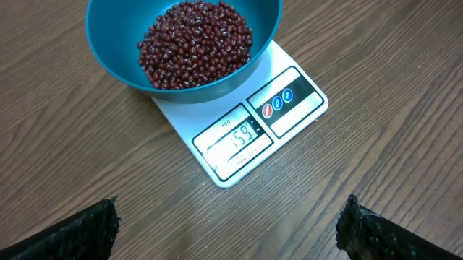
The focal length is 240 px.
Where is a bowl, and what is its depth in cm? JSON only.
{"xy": [119, 21], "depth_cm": 23.2}
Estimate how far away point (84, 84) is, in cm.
29.6
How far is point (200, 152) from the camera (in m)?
0.243
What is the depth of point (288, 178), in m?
0.246
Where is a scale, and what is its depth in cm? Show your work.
Position in the image: (234, 128)
Opposite edges: (187, 146), (298, 65)
Size in the image = √((298 - 187)² + (146 - 65)²) = 137 px
Real size ≈ 15.1 cm
Distance = focal length × real size / size in the image = 240 × 15.1 / 137 = 26.5 cm
